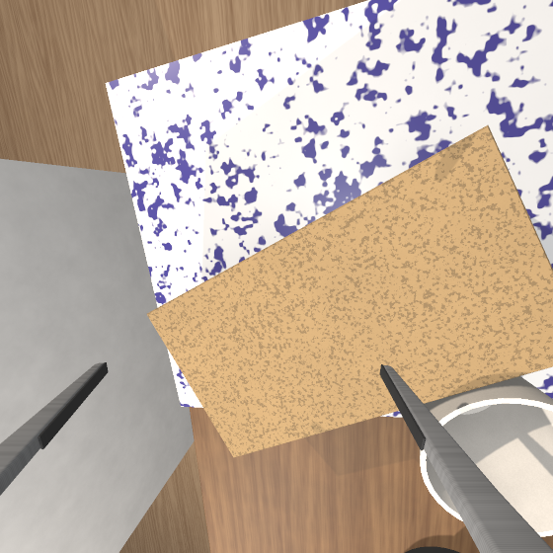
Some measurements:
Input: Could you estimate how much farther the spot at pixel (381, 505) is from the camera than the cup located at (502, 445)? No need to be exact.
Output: 8 cm.
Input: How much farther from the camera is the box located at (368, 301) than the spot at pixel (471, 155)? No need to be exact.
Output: 3 cm.
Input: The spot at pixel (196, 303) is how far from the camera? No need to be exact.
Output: 19 cm.
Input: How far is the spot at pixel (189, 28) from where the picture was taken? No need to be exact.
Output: 105 cm.
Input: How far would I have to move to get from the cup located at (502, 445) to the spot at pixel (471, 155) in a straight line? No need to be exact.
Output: 20 cm.
